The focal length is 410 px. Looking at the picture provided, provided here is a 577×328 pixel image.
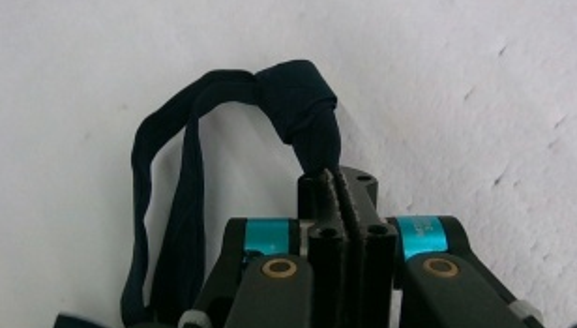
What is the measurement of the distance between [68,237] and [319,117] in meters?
0.09

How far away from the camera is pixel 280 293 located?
2.49 inches

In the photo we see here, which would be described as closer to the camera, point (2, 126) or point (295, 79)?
point (295, 79)

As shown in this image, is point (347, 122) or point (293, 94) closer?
point (293, 94)

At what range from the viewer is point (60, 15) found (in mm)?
145

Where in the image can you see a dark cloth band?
(178, 177)

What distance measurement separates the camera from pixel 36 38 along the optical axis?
14.4 cm

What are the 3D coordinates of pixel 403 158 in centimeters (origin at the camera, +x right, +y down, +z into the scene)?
(3.6, -0.2, 12.5)

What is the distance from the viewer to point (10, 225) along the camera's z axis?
0.13 meters

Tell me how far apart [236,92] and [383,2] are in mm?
63

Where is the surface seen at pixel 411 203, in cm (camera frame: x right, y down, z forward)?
(3.7, 1.2, 12.2)

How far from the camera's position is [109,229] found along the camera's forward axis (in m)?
0.13

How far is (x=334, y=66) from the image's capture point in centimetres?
13.4

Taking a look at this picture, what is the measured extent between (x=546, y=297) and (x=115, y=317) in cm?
12.0

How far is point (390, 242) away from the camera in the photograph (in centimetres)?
7.9

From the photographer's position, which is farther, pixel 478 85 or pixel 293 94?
pixel 478 85

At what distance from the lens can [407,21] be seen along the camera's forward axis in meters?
0.14
